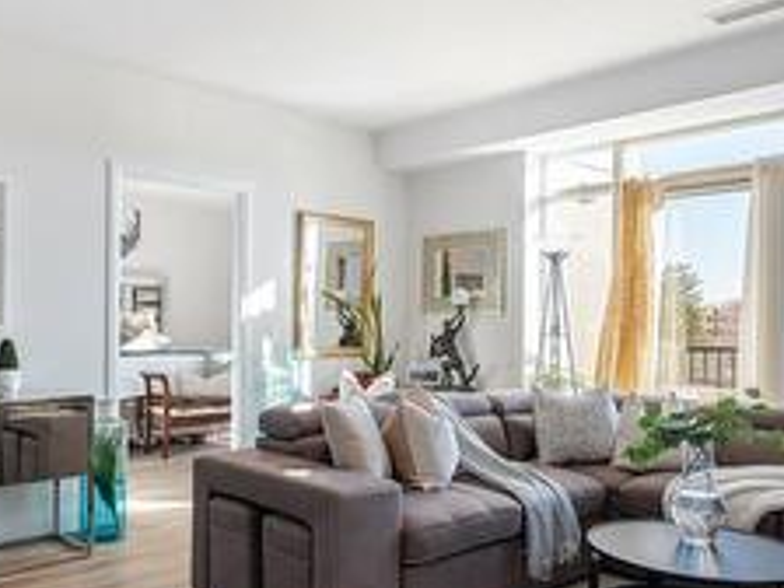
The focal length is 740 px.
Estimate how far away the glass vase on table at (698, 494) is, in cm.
270.9
